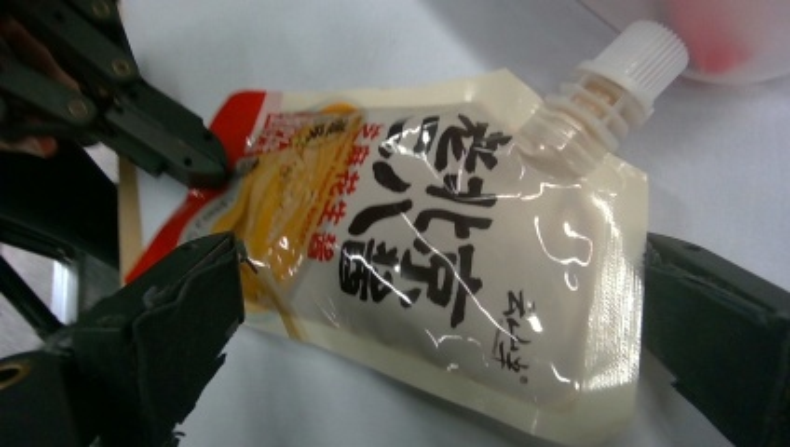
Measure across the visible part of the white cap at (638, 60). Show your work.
Actual size: about 1.6 cm
Edges: (613, 41), (667, 82)
Size in the image = sqrt((667 - 613)^2 + (82 - 41)^2) = 68 px
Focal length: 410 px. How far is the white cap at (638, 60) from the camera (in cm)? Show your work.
Depth = focal length * actual size / size in the image = 410 * 1.6 / 68 = 9.6 cm
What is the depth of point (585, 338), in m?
0.086
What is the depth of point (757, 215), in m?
0.095
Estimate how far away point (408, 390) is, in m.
0.106
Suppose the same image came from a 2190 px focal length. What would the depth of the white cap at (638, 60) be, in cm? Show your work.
Depth = focal length * actual size / size in the image = 2190 * 1.6 / 68 = 51.5 cm
